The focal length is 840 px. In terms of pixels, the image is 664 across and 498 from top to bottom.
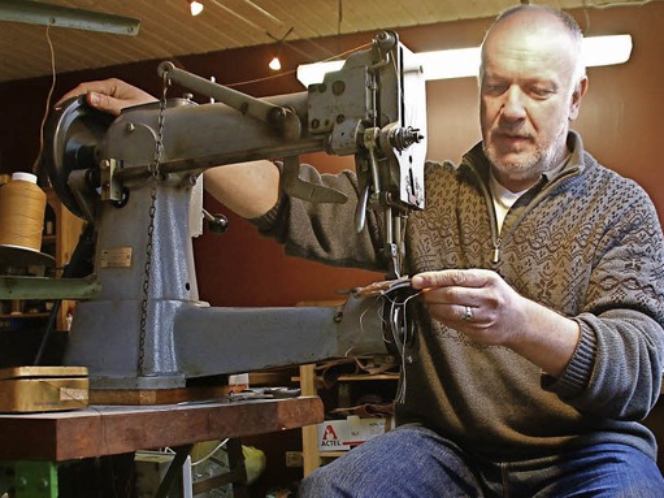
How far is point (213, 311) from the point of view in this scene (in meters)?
1.35

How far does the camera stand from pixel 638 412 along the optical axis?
51.8 inches

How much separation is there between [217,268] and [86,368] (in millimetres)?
4168

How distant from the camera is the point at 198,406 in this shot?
1.21m

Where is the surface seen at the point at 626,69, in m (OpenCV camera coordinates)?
(1.64, -1.00, 4.68)

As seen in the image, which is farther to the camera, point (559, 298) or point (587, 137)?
point (587, 137)

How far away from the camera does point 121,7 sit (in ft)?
15.7

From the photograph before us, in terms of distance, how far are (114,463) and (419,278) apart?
1100 millimetres

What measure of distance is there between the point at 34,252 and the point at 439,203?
79 centimetres

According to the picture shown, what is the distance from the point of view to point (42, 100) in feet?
19.8

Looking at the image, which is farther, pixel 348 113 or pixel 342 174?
pixel 342 174

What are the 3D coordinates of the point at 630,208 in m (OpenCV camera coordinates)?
(0.53, -0.07, 1.49)

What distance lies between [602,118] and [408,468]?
372 centimetres

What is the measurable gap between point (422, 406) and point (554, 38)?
0.75 meters

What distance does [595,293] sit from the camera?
4.70ft

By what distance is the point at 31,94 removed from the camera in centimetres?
610

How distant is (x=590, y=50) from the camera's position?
3515 mm

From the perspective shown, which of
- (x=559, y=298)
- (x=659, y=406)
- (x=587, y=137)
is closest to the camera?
(x=559, y=298)

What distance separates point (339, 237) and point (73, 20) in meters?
0.70

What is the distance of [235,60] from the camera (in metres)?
5.47

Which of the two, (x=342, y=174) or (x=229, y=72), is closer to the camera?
(x=342, y=174)

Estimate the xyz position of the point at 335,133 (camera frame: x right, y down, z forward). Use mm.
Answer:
(6, -180, 1312)

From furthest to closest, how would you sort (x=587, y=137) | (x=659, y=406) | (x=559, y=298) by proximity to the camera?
(x=587, y=137) → (x=659, y=406) → (x=559, y=298)
